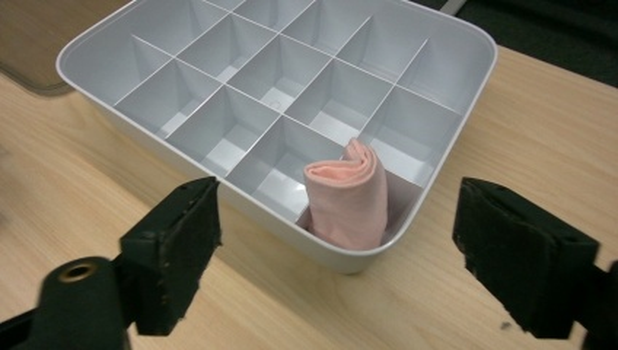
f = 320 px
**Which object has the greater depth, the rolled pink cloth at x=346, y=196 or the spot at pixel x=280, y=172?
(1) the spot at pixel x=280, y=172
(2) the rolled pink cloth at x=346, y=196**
1

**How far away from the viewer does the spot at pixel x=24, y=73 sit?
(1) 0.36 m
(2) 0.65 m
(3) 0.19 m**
1

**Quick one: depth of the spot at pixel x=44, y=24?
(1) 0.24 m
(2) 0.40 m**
2

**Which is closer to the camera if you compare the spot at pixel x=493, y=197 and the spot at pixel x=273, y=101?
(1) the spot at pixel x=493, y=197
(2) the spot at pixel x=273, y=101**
1

